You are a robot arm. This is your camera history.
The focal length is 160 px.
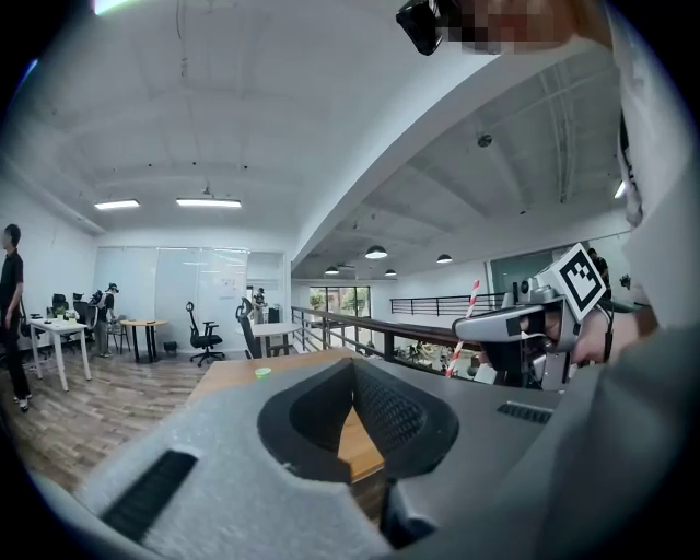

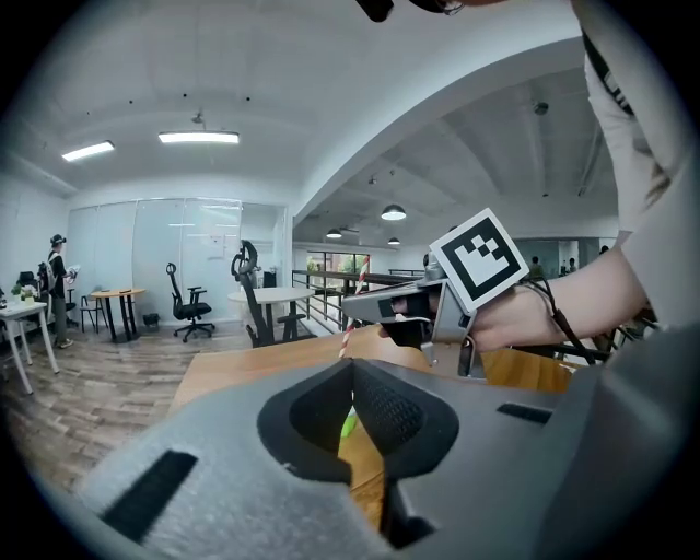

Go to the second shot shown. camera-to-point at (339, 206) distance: 590 cm
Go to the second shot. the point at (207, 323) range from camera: 227 cm
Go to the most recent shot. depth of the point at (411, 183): 432 cm
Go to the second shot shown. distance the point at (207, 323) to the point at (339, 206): 544 cm
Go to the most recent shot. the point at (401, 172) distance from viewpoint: 380 cm
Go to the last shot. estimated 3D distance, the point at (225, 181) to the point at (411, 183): 470 cm
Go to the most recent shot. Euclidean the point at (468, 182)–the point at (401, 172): 210 cm
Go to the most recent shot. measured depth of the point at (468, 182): 383 cm
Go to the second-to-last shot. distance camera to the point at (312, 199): 266 cm
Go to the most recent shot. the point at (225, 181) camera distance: 250 cm
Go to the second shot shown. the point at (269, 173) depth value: 293 cm
